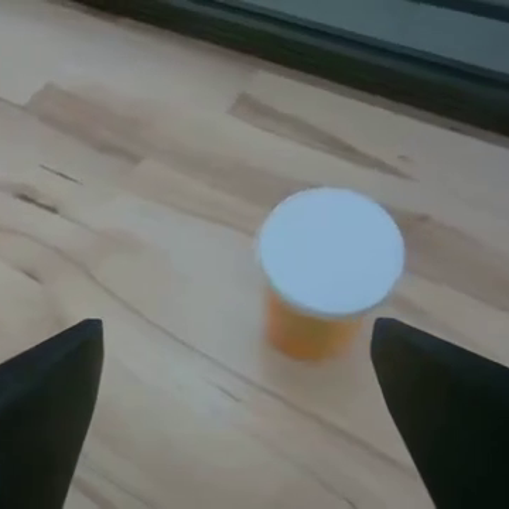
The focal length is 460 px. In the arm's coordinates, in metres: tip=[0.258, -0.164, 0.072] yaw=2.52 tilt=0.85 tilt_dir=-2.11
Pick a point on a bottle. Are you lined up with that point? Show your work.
Bottle: at (328, 289)
Where the gripper would land, going straight down: (243, 404)
Offset right in the image ≈ 0.027 m
Offset up in the image ≈ 0.022 m
Image right, in the arm's axes = (cos(yaw), sin(yaw)) = (cos(2.52), sin(2.52)) = (-0.813, 0.582)
Image up, in the arm's axes = (-sin(yaw), cos(yaw)) = (-0.582, -0.813)
Move = offset right × image right + offset up × image up = 0.027 × (-0.813, 0.582) + 0.022 × (-0.582, -0.813) = (-0.035, -0.002) m
Target = tip + move = (0.258, -0.164) + (-0.035, -0.002) = (0.223, -0.166) m
Length of the move = √((-0.035)² + (-0.002)²) = 0.035 m
Lined up (within 0.02 m)? 0.035 ≥ 0.02, so no
